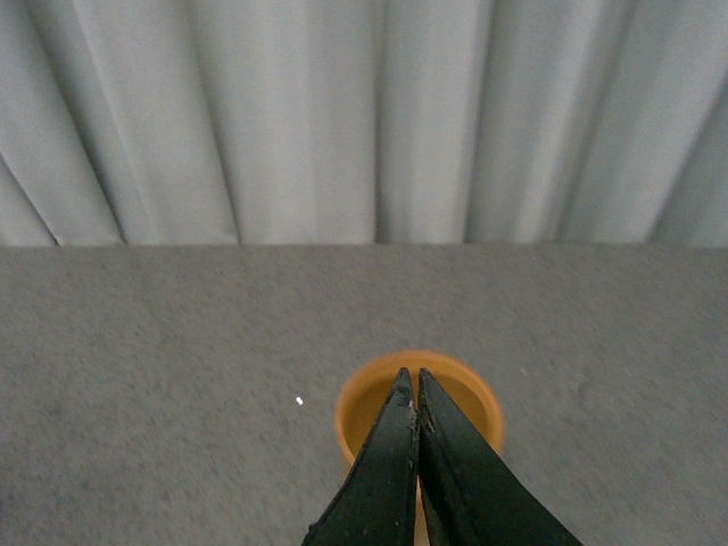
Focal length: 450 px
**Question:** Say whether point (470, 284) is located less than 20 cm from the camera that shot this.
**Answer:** no

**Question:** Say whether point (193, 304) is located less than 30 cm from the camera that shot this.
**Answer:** no

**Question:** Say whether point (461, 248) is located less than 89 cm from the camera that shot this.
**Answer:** yes

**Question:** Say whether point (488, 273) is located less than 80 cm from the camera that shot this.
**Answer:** yes

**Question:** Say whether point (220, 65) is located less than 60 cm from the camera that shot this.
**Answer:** yes

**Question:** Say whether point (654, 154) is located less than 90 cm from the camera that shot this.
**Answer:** yes

